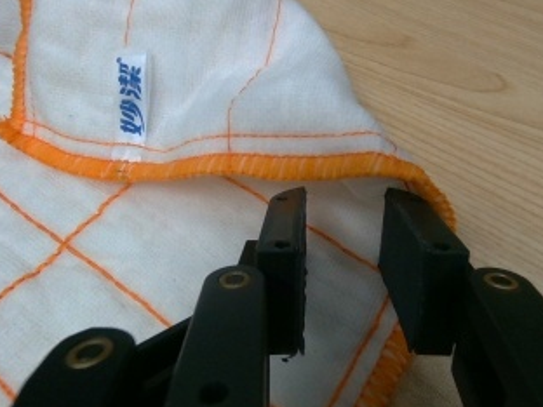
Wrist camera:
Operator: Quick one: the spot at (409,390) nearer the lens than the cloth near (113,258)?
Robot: yes
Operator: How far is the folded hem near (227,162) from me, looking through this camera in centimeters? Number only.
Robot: 12.0
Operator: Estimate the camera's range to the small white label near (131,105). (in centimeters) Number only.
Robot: 13.2
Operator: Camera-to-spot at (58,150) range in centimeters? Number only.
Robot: 14.3
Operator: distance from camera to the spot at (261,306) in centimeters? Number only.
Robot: 6.3
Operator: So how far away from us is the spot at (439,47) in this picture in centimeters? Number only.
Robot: 15.0
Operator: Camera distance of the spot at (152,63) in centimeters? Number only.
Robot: 13.7
